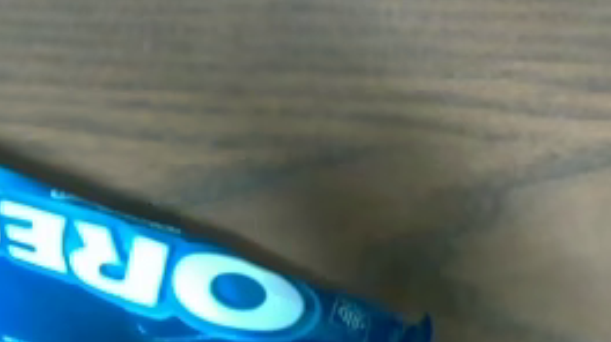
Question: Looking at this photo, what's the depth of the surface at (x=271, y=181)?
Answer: 8.4 inches.

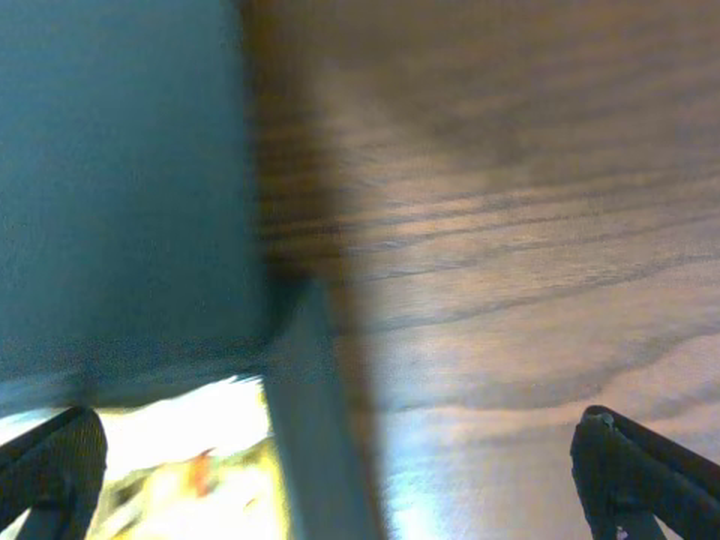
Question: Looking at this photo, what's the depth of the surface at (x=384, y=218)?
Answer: 6.4 inches.

